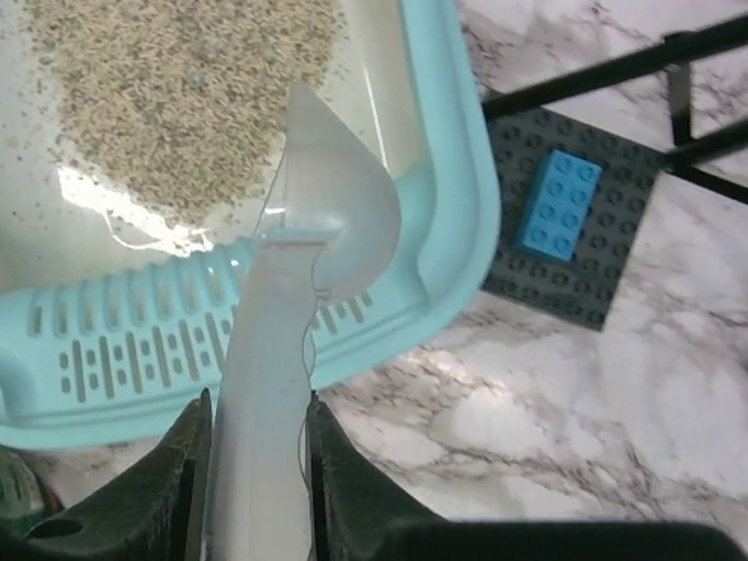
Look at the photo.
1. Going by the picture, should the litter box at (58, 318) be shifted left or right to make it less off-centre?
right
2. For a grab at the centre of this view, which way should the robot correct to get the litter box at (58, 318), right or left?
left
